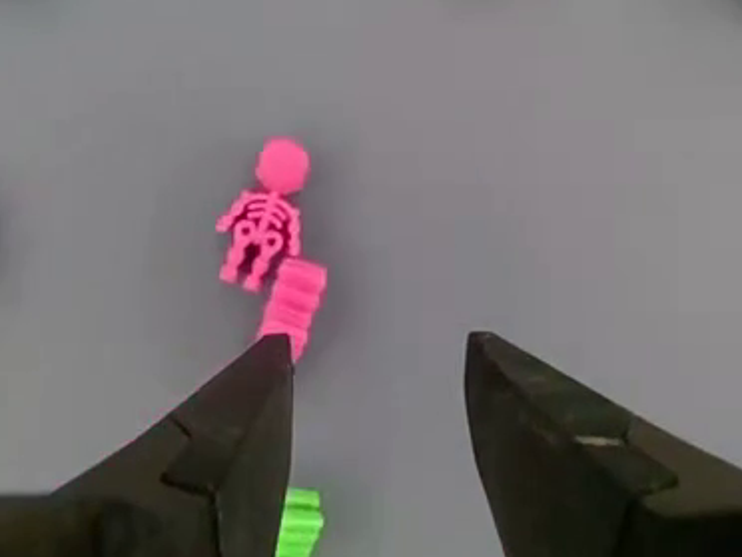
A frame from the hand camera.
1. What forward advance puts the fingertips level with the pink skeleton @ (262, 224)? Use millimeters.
43 mm
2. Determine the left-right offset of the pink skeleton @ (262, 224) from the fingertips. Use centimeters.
left by 2.4 cm
